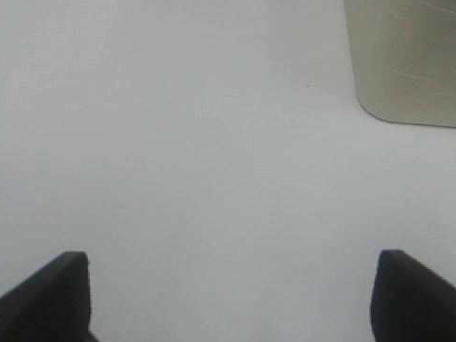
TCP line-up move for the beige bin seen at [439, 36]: Right 6.0 in; up 1.4 in
